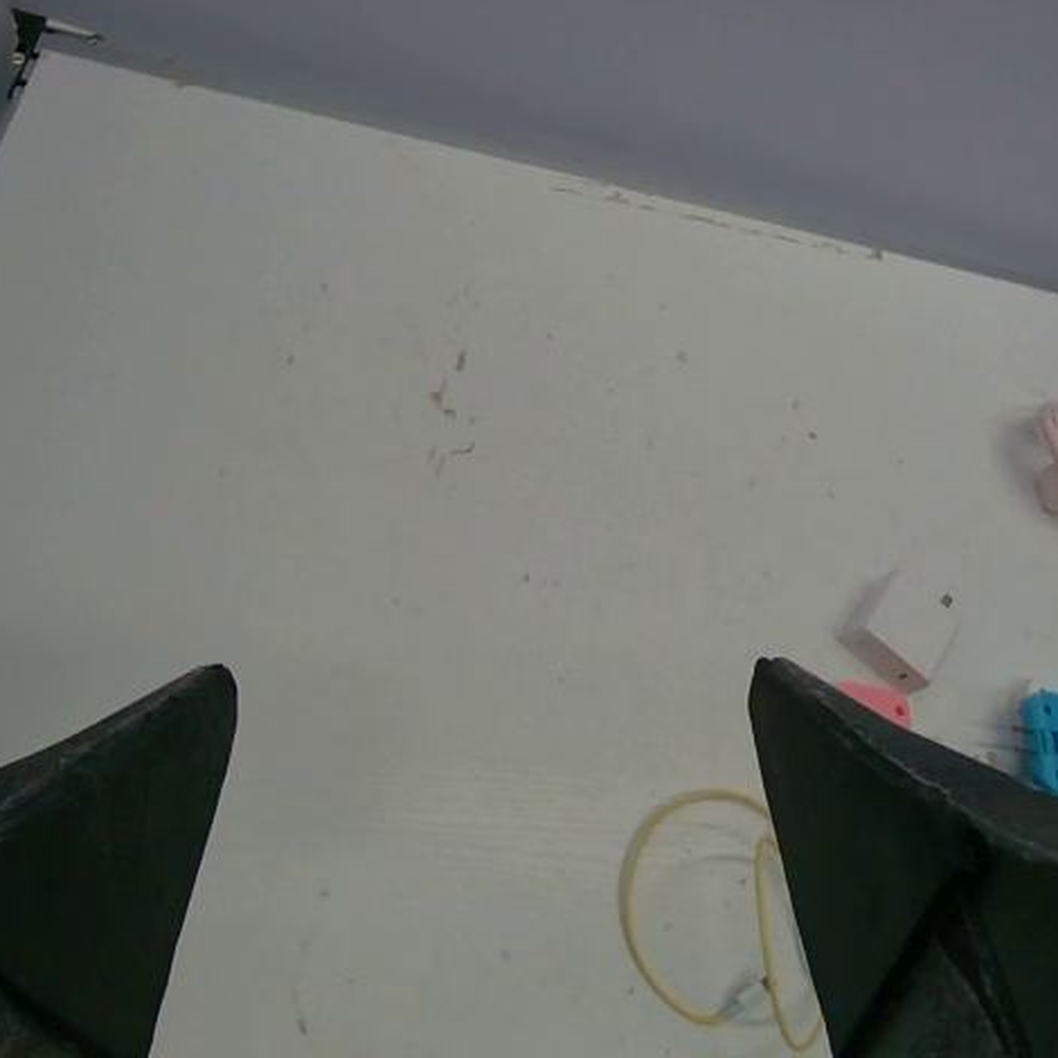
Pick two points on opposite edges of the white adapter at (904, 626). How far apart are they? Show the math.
Actual size ≈ 5.7 cm
Endpoints: (862, 602), (945, 651)
Apparent size = sqrt((945 - 862)^2 + (651 - 602)^2) = 96 px
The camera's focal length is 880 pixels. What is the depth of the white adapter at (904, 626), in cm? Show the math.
Distance = focal length * actual size / apparent size = 880 * 5.7 / 96 = 52.2 cm
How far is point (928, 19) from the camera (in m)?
0.60
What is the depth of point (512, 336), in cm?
59.4
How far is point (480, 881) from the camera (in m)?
0.43
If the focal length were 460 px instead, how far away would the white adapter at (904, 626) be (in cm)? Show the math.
Distance = focal length * actual size / apparent size = 460 * 5.7 / 96 = 27.3 cm
